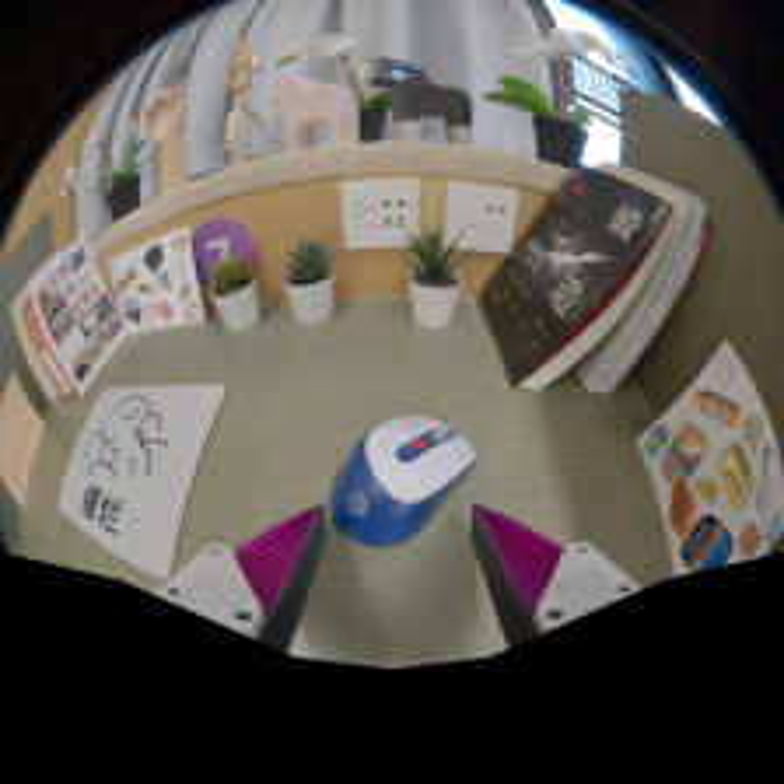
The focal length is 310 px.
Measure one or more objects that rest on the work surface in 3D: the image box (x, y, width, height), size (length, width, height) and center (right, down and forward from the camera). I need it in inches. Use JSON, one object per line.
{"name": "blue and white mouse", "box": [332, 416, 144, 130], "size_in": [3.9, 2.4, 1.7], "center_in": [0.3, 2.3, 7.8]}

